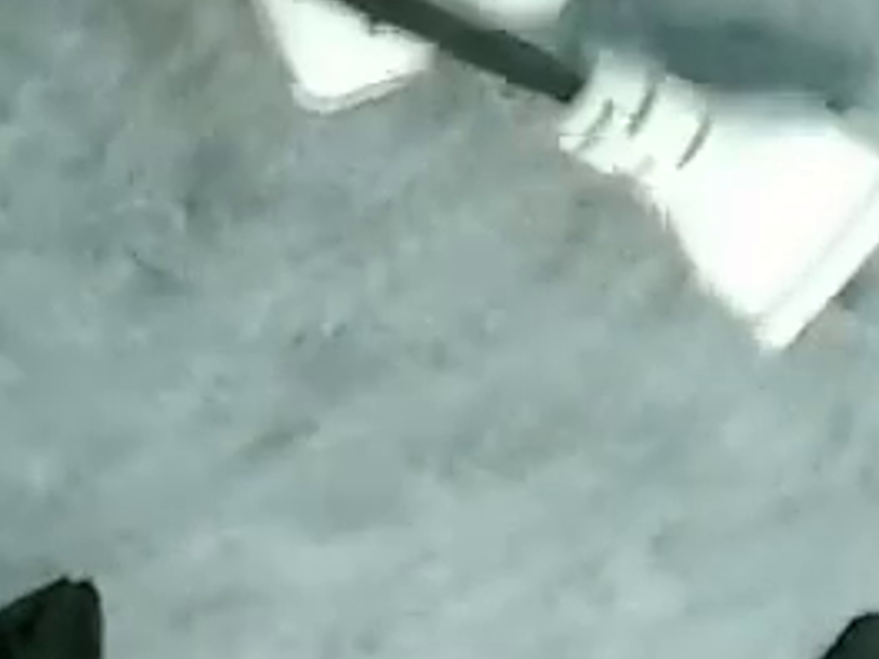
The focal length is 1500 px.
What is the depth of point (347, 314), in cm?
17.4
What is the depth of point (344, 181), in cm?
16.7
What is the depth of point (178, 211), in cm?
16.9
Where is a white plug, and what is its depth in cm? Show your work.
Position in the image: (774, 198)
Opposite edges: (638, 58), (861, 269)
Size in pixels = √((861 − 638)² + (269 − 58)²) = 307 px
True size ≈ 3.2 cm
Distance = focal length × true size ÷ size in pixels = 1500 × 3.2 ÷ 307 = 15.6 cm
